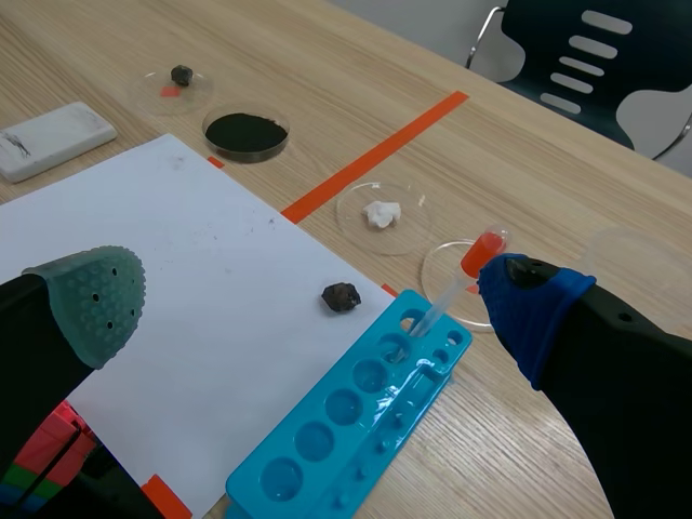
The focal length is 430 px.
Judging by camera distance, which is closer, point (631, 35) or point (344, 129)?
point (344, 129)

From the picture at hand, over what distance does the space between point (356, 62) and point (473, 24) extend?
92.5 centimetres

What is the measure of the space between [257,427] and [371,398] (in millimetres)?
95

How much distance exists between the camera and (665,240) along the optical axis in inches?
16.82

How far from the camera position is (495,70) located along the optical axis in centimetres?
125.8

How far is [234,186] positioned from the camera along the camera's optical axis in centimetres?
39.7

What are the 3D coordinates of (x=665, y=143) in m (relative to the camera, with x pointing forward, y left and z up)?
(1.032, -0.773, 0.282)

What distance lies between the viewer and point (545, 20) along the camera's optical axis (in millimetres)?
1009

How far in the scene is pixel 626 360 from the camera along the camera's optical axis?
2.76 inches

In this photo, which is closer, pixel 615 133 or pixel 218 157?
pixel 218 157

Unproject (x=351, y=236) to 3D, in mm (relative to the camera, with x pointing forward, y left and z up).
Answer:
(379, 1, 19)

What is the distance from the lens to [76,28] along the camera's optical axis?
0.531m

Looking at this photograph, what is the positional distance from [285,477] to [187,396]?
115 mm

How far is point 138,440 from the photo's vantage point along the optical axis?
257 mm

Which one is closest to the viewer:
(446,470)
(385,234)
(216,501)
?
(216,501)

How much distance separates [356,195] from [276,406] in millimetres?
213

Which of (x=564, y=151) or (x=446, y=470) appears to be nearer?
(x=446, y=470)

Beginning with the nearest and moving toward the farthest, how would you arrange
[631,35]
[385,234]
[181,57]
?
1. [385,234]
2. [181,57]
3. [631,35]

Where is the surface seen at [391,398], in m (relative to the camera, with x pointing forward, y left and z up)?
(0.220, -0.020, -0.073)

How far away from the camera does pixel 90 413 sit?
26.2cm

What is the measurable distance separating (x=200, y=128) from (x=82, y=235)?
0.166 metres

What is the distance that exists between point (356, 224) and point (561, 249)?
0.650ft

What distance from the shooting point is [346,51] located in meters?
0.580
